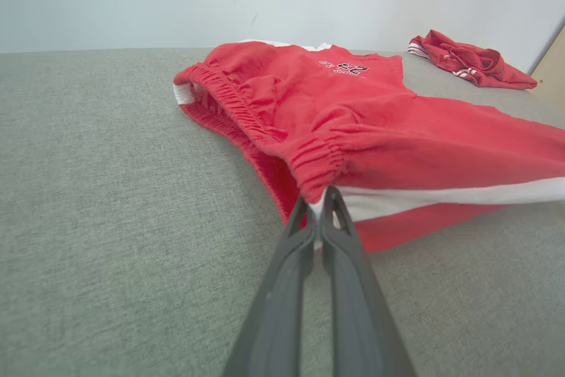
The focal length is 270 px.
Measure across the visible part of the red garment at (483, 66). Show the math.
Physical span: about 26.1 cm
Edge pixels: (410, 42), (536, 84)
Apparent span = sqrt((536 - 410)^2 + (84 - 42)^2) = 133 px
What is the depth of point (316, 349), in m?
0.125
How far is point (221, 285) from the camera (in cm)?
13.5
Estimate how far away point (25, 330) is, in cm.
10.5
